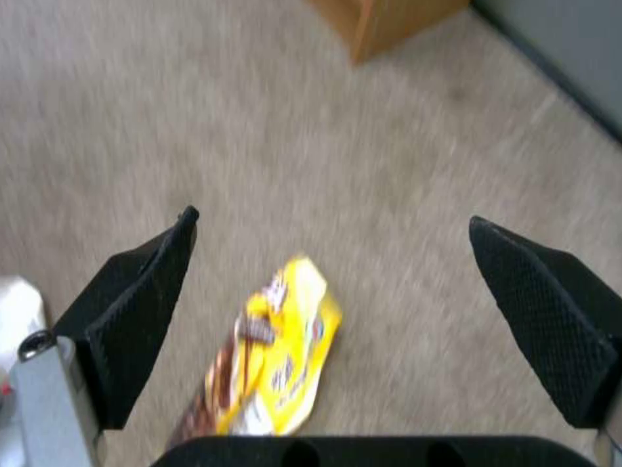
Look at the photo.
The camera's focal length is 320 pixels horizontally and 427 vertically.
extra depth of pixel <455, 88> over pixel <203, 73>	0.06 metres
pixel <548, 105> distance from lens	0.43 metres
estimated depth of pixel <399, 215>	0.32 metres
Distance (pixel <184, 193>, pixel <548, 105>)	0.47 metres
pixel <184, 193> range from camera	0.31 metres
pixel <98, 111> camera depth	0.30 metres
